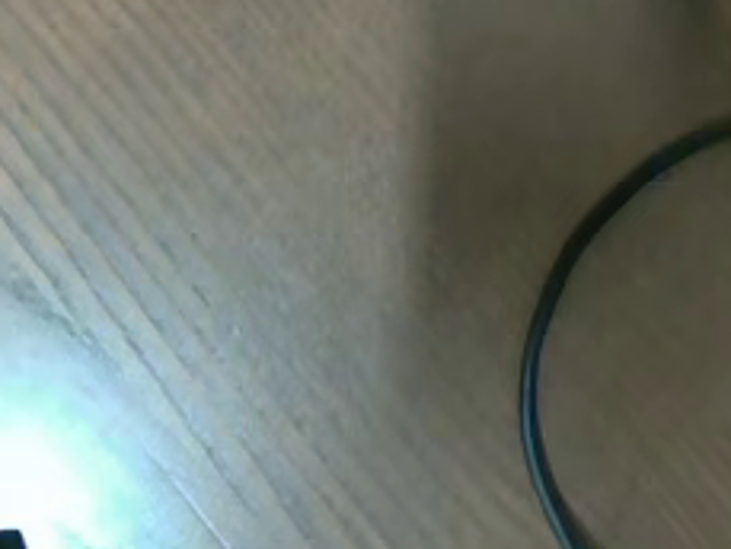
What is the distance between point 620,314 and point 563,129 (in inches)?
2.06

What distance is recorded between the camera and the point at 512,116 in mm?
276

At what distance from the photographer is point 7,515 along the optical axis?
268 mm

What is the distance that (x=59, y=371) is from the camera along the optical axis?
0.883ft

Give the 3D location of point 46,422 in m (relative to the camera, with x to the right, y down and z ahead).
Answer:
(-0.079, 0.036, 0.269)

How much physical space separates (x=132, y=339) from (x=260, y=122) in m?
0.064

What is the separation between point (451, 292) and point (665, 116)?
7.7cm

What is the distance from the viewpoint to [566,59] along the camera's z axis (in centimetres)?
27.7

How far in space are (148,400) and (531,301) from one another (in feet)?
0.334

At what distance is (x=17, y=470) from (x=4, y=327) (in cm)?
3.6

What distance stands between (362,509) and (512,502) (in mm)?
39

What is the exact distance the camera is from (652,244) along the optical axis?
27.8cm

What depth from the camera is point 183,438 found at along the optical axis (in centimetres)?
27.1

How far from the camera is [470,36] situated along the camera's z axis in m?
0.275

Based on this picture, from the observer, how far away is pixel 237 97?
271 mm

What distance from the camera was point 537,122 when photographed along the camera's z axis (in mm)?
276

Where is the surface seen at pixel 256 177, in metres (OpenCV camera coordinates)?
(-0.028, -0.026, 0.272)

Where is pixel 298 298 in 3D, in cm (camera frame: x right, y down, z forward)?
(-1.7, 0.6, 27.2)
